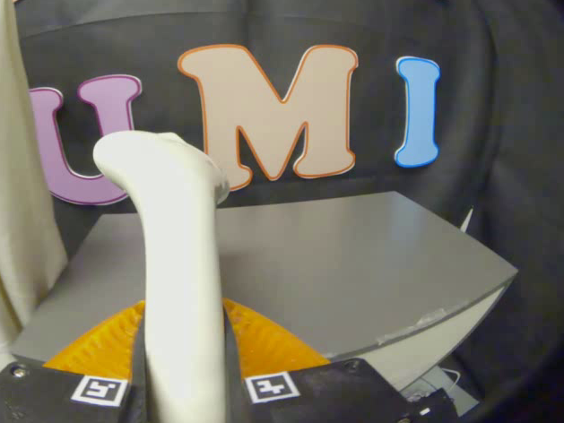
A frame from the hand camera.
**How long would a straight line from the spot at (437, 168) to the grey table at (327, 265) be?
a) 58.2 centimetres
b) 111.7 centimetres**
a

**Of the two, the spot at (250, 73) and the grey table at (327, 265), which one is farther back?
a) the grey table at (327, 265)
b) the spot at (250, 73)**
b

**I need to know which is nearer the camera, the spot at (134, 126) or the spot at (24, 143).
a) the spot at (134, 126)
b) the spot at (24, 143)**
b

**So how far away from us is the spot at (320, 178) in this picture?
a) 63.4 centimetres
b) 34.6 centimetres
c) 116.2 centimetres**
a

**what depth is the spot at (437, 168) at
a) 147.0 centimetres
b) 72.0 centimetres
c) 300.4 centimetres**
b

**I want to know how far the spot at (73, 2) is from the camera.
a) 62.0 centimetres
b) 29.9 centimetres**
b

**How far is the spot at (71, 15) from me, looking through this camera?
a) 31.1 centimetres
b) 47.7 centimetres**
a

